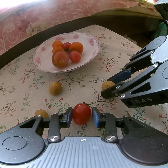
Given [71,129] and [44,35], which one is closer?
[71,129]

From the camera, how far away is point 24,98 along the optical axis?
164 millimetres

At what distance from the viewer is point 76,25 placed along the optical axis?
11.56 inches

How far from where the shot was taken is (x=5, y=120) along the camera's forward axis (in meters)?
0.133

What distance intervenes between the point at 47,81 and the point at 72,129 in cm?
10.8

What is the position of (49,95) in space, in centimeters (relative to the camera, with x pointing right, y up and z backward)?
(-6.2, -2.0, -16.7)

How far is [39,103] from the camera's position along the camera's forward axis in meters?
0.157

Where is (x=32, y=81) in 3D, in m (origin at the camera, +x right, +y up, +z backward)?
(-0.113, 0.006, -0.189)

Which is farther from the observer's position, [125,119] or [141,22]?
[141,22]

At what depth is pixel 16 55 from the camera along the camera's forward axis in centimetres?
24.1

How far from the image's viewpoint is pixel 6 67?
22.9cm

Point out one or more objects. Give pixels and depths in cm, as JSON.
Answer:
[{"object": "pink-flowered plate", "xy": [44, 55], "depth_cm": 22.1}, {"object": "tan longan", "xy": [107, 85], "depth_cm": 15.1}, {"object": "red tomato", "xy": [81, 113], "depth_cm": 11.9}]

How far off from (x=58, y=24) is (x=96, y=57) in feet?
0.580

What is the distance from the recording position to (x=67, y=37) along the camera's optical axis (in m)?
0.251

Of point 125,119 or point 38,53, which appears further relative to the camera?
point 38,53

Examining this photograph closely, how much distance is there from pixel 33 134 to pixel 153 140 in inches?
3.50

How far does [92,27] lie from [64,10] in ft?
0.399

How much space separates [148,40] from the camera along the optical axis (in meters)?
0.725
